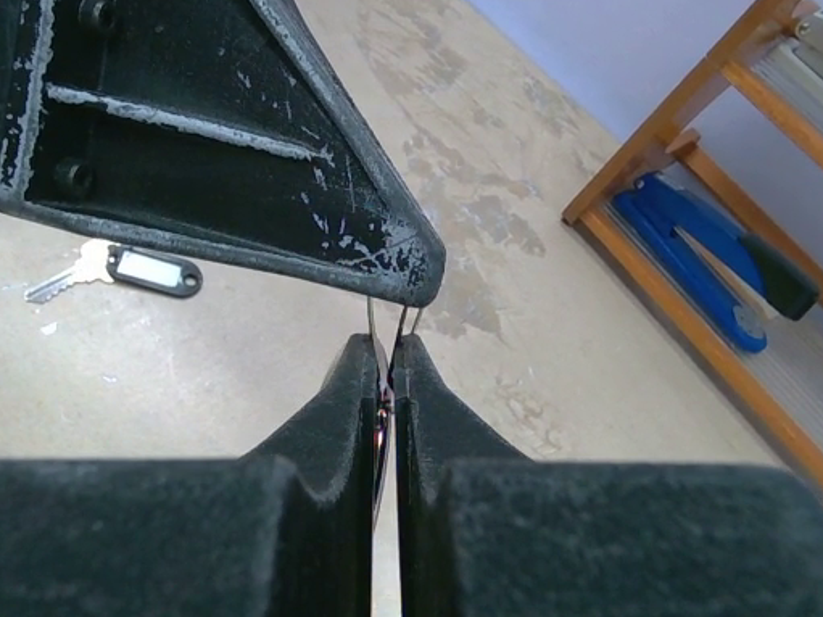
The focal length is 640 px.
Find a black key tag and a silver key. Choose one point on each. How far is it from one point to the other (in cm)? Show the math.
Black key tag: at (163, 273), depth ≈ 32.7 cm
Silver key: at (92, 265), depth ≈ 31.7 cm
Offset across the image ≈ 3.3 cm
Depth offset = 32.7 - 31.7 = 1.0 cm
Total distance = sqrt(offset across the image^2 + depth offset^2) = sqrt(3.3^2 + 1.0^2) = 3.4 cm
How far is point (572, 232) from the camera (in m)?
0.47
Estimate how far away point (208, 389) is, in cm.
30.5
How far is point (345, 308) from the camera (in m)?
0.36
